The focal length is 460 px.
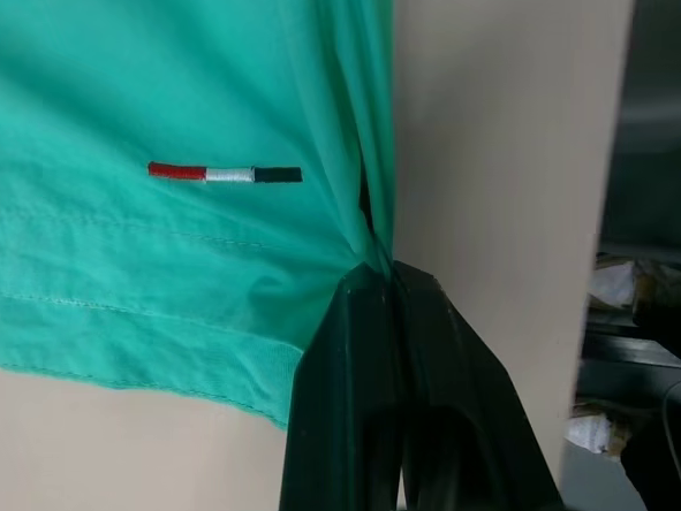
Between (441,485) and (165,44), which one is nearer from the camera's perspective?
(441,485)

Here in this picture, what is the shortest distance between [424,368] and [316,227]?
4.5 cm

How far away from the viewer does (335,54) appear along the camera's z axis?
84 mm

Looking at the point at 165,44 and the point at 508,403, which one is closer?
the point at 508,403

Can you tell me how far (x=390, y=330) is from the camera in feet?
0.233

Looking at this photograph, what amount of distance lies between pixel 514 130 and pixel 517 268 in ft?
0.101

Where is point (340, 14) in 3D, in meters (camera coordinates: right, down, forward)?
(0.000, -0.044, 0.082)

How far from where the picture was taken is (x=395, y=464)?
67mm

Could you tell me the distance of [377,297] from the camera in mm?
76

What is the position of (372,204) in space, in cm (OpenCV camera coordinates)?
(0.6, -1.0, 8.8)

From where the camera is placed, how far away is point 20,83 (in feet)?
0.354

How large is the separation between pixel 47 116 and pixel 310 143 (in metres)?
0.068

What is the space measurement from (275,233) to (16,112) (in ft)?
0.240

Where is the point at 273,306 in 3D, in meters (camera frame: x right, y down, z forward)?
(-0.016, 0.012, 0.110)

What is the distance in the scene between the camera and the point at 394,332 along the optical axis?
72 mm

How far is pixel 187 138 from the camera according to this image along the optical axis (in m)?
0.104

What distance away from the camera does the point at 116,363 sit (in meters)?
0.128

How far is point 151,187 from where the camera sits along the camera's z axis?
0.359 ft

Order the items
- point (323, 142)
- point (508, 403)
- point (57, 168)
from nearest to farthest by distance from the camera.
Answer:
point (508, 403)
point (323, 142)
point (57, 168)

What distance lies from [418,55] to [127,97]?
2.64 inches

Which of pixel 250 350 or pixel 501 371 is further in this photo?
pixel 250 350

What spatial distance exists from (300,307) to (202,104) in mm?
51

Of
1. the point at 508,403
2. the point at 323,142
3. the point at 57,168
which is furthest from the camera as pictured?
the point at 57,168
